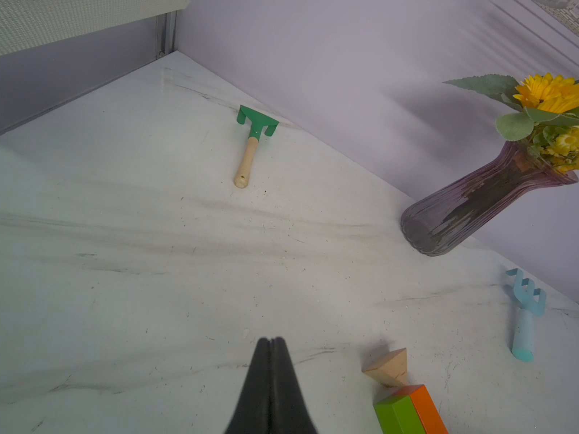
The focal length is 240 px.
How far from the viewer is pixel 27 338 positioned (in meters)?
0.18

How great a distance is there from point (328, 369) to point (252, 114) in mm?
372

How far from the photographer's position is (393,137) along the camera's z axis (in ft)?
1.76

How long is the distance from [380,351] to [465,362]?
16.1 centimetres

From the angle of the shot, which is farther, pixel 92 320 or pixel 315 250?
pixel 315 250

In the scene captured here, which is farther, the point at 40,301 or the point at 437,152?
the point at 437,152

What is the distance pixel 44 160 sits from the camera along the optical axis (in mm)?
263

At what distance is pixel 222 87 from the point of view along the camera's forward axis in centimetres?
49.5

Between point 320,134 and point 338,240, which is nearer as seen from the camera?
point 338,240

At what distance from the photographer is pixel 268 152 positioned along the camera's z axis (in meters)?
0.45

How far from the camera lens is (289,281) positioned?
1.057 feet

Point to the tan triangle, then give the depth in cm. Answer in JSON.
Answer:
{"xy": [388, 366], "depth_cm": 28.8}

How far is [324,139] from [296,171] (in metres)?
0.17

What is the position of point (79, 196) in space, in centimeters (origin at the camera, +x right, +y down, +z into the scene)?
(-23.8, -2.2, 26.0)

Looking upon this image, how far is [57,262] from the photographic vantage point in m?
0.22

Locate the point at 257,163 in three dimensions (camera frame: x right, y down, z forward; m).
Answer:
(-0.056, -0.086, 0.418)

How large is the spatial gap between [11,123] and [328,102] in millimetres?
506

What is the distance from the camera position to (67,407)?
0.18 meters
